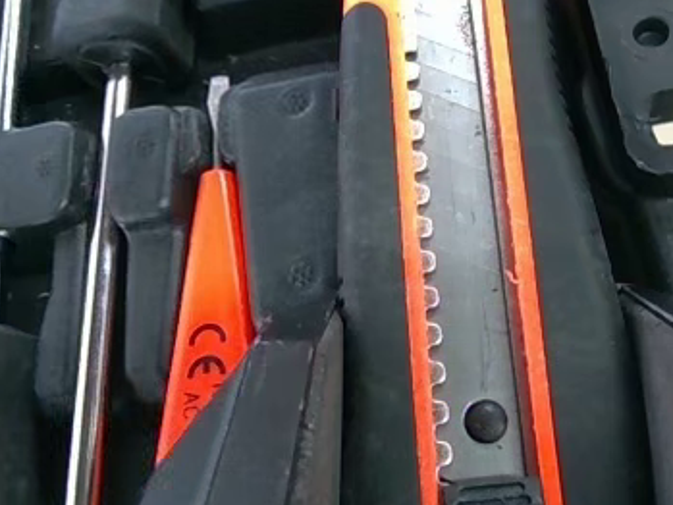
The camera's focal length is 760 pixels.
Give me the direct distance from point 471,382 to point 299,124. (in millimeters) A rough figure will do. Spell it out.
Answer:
Fifty-four millimetres.
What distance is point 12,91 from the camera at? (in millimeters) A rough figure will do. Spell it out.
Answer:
One hundred forty-nine millimetres.
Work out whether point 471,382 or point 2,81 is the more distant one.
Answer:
Point 2,81.
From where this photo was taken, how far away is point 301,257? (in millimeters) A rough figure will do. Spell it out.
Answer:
One hundred fifteen millimetres.
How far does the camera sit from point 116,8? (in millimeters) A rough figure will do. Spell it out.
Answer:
One hundred thirty-nine millimetres.
